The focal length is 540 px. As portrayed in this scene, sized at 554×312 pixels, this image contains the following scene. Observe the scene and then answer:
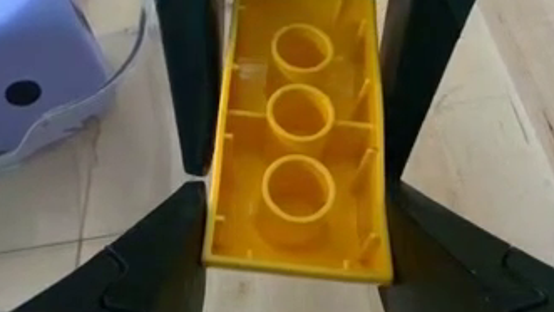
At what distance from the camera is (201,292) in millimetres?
95

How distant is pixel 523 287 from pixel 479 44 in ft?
0.834

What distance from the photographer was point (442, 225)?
0.280 feet

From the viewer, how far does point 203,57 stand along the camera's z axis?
0.109 metres

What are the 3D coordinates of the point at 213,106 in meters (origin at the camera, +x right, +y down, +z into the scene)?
(-0.013, -0.010, 0.112)

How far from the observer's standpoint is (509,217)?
24.1 centimetres

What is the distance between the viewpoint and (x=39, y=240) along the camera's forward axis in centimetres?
26.6

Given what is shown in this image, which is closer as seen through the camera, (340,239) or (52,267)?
(340,239)

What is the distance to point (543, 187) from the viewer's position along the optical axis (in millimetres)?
247

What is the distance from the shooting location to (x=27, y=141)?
0.285 m

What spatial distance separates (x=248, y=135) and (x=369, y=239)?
2.9 cm

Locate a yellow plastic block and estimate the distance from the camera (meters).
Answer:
(298, 135), 0.111 meters

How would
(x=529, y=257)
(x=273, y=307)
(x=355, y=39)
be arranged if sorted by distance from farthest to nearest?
(x=273, y=307) > (x=355, y=39) > (x=529, y=257)

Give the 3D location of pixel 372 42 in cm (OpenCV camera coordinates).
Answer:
(2.0, -2.4, 11.3)

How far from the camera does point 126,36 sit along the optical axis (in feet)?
1.116

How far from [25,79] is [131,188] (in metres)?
0.075

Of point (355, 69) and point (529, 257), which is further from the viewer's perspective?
point (355, 69)

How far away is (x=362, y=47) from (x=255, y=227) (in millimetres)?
46
